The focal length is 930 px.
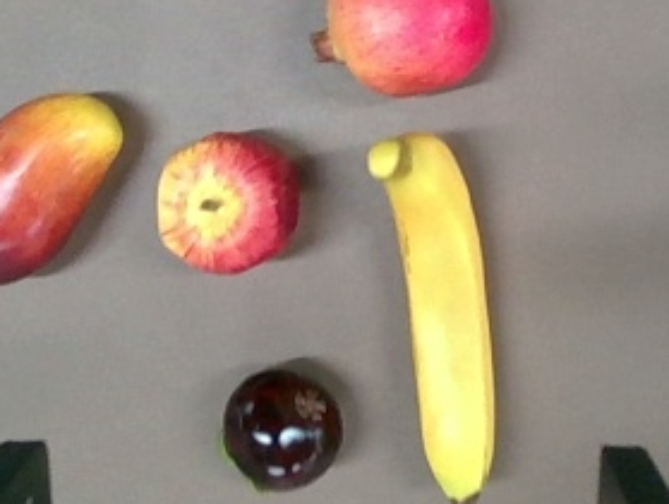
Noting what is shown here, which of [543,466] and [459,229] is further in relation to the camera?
[543,466]

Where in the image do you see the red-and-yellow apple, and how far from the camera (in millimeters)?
(226, 202), 441 millimeters

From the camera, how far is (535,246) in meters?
0.483

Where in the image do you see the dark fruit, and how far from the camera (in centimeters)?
(281, 426), 46.9 centimeters

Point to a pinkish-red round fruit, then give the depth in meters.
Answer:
(408, 18), 0.405 meters

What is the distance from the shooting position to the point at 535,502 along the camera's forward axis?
504 millimetres

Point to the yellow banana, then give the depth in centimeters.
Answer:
(440, 313), 44.9 centimeters

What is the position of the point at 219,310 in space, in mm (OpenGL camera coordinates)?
(-62, -31, -517)

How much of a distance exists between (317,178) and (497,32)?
0.122m

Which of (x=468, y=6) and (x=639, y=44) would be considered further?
(x=639, y=44)

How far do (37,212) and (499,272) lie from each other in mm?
238

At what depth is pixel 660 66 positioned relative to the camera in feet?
1.499

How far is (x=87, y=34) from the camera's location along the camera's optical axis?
50.5 centimetres

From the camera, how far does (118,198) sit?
1.696ft

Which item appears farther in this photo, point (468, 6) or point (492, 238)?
point (492, 238)

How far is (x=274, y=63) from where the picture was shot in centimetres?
49.0

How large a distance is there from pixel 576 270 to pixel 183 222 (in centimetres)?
20.2

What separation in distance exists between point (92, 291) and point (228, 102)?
13.1 centimetres

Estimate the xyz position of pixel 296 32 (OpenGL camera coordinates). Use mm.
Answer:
(-20, 117, -486)

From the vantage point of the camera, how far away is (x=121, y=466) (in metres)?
0.541

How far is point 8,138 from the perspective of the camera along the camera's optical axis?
470mm

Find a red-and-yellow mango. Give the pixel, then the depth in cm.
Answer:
[25, 186], 46.8 cm
